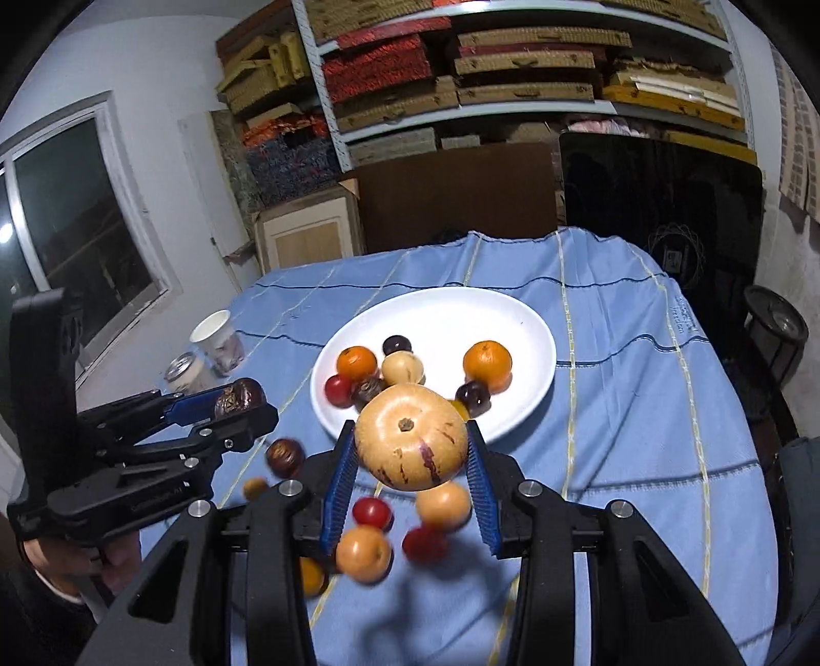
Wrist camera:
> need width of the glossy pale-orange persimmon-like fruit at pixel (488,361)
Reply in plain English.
In reality, the glossy pale-orange persimmon-like fruit at pixel (488,361) is 0.05 meters wide.
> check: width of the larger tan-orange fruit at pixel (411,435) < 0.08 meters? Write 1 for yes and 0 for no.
1
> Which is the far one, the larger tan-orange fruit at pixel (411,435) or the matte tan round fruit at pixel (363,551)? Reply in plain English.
Out of the larger tan-orange fruit at pixel (411,435) and the matte tan round fruit at pixel (363,551), the one further from the camera is the matte tan round fruit.
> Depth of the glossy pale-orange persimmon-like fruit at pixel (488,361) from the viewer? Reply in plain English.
Seen from the camera, the glossy pale-orange persimmon-like fruit at pixel (488,361) lies at a depth of 0.29 meters.
